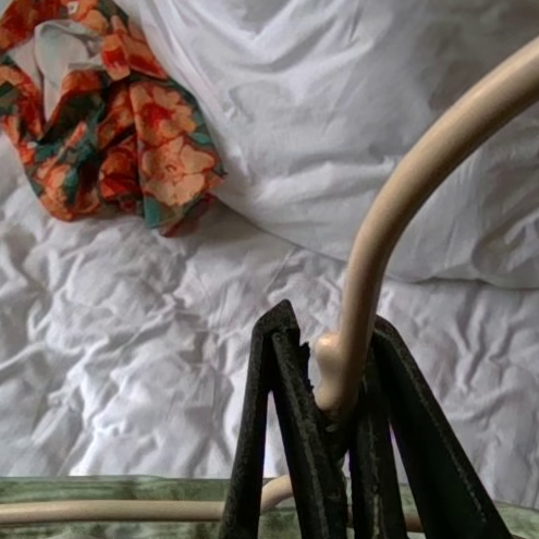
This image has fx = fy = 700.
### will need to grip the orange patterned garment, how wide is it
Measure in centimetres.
I'd say 22.5 centimeters.

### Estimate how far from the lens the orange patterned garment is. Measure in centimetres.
Approximately 87.2 centimeters.

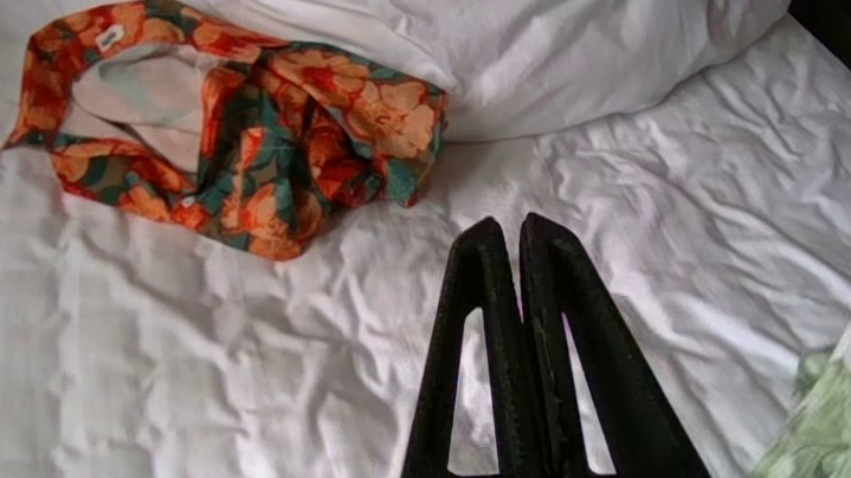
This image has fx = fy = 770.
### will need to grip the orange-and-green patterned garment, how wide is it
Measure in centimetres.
I'd say 20.4 centimeters.

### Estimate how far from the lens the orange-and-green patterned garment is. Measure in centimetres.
Approximately 70.5 centimeters.

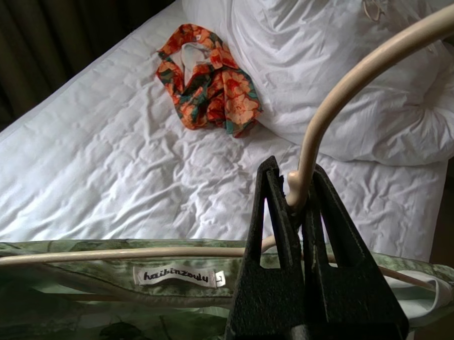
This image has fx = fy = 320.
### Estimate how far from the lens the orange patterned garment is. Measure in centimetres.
Approximately 91.0 centimeters.

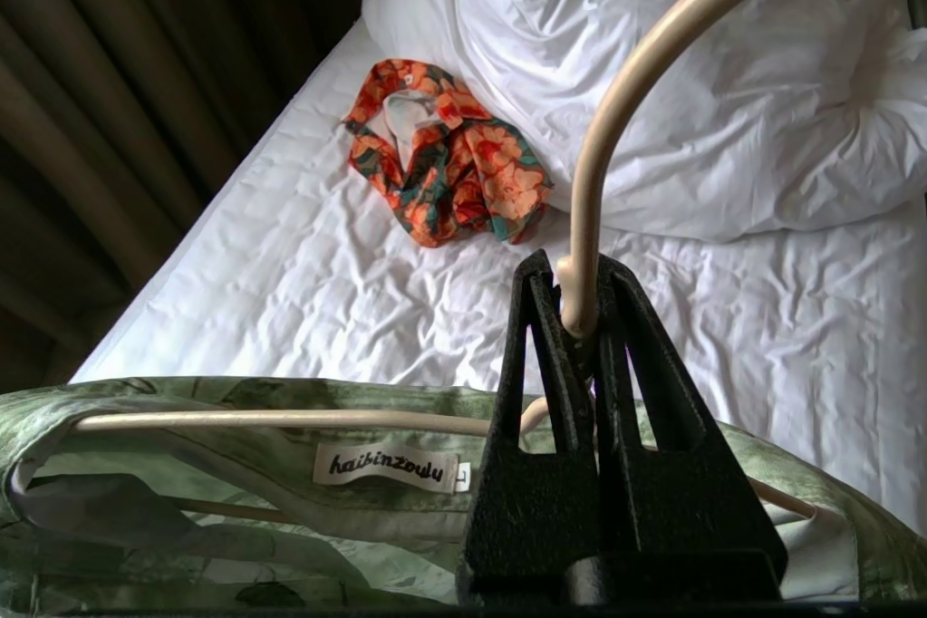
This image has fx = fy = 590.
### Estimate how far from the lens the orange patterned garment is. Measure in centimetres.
Approximately 89.9 centimeters.

